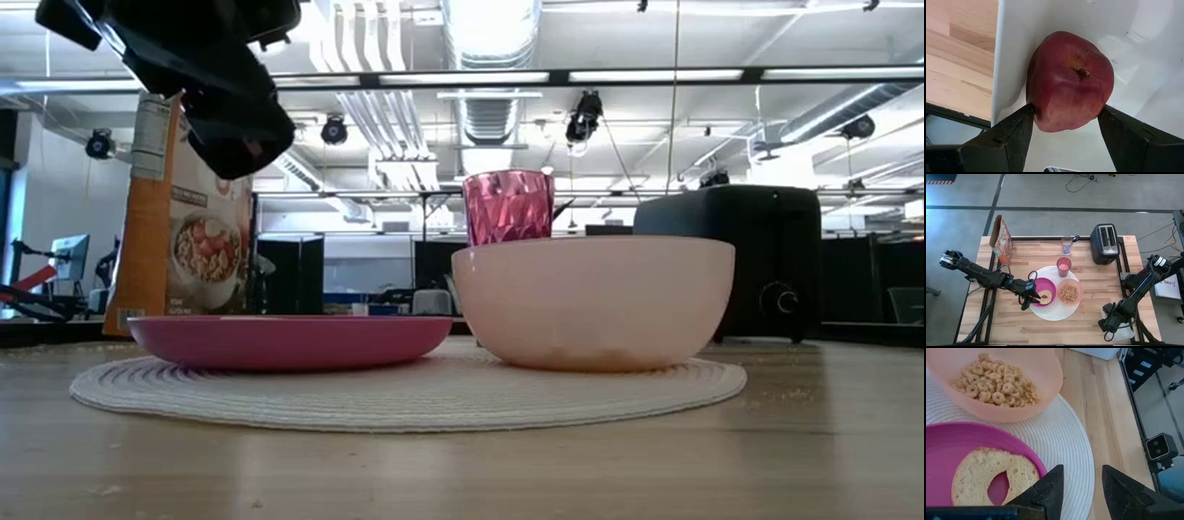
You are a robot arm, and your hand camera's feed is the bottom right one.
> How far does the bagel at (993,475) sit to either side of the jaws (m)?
About 0.097 m left.
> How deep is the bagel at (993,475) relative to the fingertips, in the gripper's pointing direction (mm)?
70 mm more.
